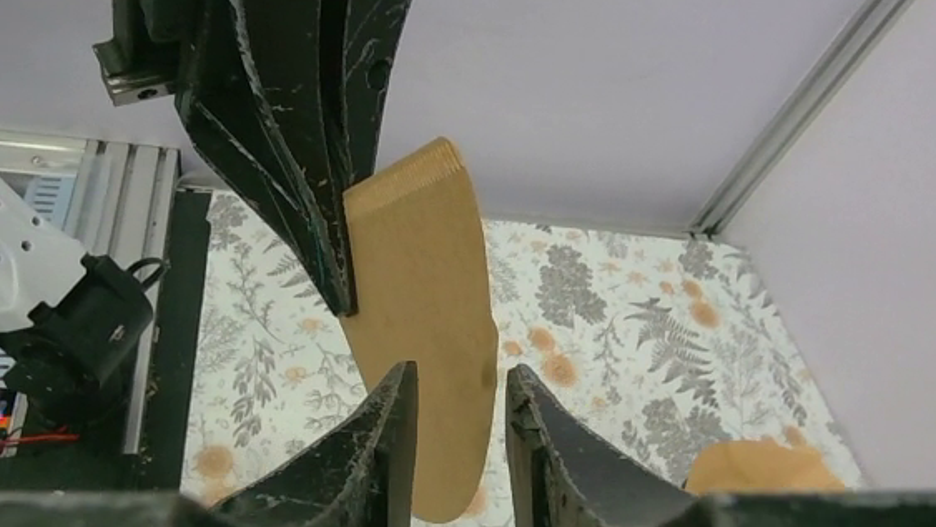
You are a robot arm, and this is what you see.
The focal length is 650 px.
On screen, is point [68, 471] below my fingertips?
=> Yes.
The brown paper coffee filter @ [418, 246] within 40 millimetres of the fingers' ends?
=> No.
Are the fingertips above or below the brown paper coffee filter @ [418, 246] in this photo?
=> Below.
